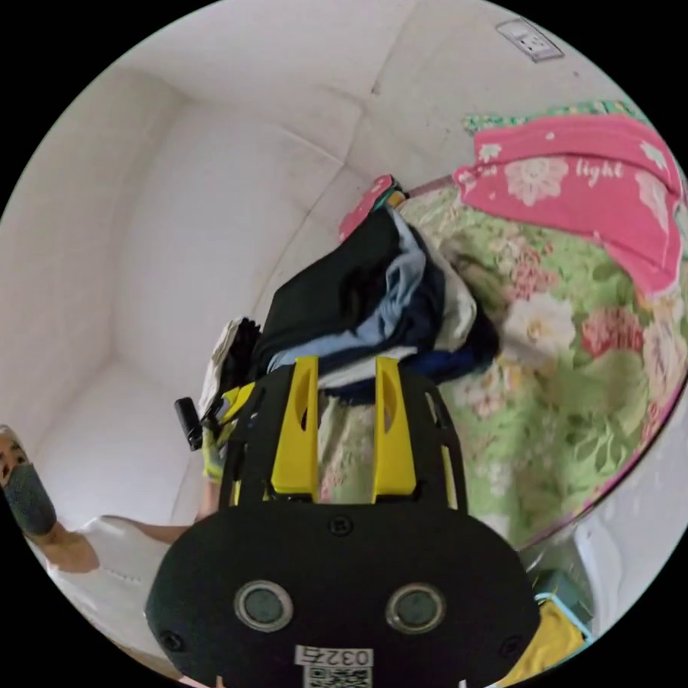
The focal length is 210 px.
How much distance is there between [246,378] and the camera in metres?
0.42

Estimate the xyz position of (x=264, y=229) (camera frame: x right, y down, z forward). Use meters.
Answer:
(-0.446, -0.652, 1.079)

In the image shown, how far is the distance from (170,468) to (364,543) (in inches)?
77.22

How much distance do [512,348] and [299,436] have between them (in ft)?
0.69

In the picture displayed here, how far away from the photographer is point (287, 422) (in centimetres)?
7.7

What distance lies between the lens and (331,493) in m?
0.30

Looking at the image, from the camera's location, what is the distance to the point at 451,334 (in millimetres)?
160

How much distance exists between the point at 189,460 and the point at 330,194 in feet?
6.82

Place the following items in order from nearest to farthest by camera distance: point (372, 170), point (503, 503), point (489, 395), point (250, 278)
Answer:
1. point (503, 503)
2. point (489, 395)
3. point (372, 170)
4. point (250, 278)

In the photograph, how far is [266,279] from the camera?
47.33 inches

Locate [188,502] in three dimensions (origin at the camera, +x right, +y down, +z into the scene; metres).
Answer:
(-1.151, 1.121, 1.041)

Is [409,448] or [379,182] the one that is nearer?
[409,448]

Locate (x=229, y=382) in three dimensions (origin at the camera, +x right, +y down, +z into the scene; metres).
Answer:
(-0.240, 0.076, 0.406)

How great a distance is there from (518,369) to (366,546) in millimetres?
200

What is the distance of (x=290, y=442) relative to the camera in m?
0.07

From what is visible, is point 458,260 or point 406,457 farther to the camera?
point 458,260

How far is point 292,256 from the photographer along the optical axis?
3.792 feet

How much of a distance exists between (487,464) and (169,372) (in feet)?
6.89

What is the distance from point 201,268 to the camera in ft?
3.74

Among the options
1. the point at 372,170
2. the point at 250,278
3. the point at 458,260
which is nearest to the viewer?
the point at 458,260

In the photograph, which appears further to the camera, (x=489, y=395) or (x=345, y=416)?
(x=345, y=416)

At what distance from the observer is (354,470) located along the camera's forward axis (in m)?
0.29

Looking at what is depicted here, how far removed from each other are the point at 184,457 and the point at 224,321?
1.15m
